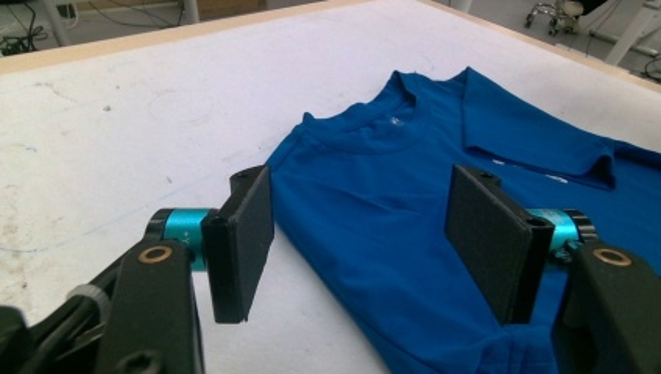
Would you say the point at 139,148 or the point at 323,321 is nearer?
the point at 323,321

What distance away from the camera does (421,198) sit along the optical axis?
0.750 ft

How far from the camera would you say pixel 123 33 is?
181.4 centimetres

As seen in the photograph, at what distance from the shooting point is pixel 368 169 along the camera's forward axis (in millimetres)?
244

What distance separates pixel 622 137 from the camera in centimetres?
32.5

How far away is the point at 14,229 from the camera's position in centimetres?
17.9

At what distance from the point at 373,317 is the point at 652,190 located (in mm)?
259

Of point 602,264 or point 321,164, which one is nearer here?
point 602,264

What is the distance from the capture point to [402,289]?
0.17 m

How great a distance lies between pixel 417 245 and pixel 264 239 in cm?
13.0

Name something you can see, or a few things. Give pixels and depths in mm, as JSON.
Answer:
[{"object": "T-shirt", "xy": [374, 203], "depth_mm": 219}]

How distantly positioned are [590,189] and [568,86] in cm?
20.4

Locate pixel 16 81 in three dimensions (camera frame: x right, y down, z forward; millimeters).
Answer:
(-256, -86, 274)

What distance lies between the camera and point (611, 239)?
0.724 ft

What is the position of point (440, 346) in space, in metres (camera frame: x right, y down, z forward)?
(0.051, 0.074, 0.156)

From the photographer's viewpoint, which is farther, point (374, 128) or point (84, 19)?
point (84, 19)

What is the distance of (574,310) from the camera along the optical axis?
0.223 ft

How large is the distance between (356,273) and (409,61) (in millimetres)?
302
